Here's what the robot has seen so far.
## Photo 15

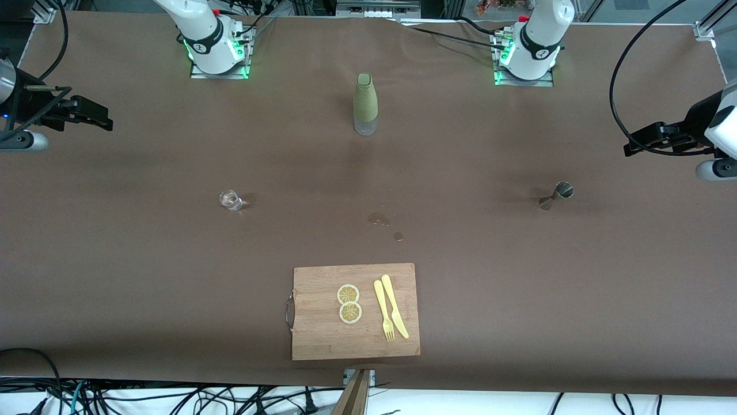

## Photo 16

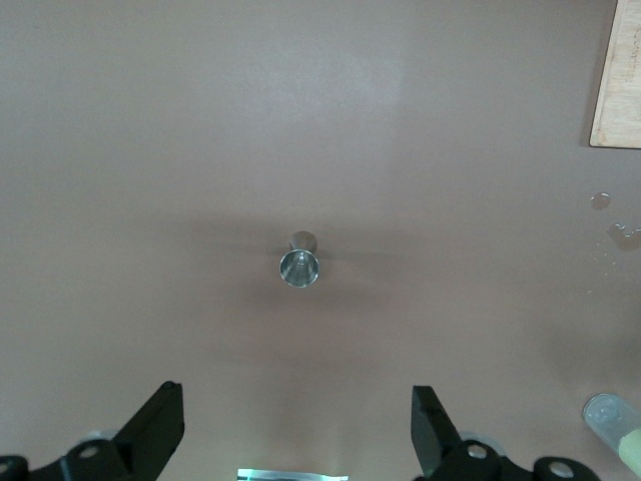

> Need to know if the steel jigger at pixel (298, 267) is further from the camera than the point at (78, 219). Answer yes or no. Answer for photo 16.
no
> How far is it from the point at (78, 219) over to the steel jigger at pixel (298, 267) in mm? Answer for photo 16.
342 millimetres
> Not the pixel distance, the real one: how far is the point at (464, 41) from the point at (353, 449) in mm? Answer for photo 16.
670 millimetres
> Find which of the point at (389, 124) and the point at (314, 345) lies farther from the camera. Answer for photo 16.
the point at (314, 345)
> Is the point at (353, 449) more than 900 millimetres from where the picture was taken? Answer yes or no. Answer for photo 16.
no
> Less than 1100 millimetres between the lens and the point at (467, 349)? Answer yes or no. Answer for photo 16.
yes
